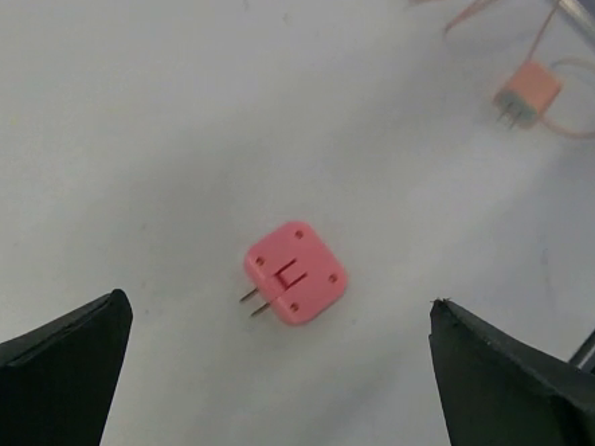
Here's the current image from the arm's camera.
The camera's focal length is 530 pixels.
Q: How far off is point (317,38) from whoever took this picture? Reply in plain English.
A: Around 46.8 centimetres.
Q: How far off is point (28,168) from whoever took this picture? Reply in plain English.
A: Around 36.8 centimetres.
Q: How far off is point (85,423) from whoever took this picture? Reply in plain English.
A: Around 11.9 centimetres.
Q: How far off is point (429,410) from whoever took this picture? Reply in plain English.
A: Around 37.3 centimetres.
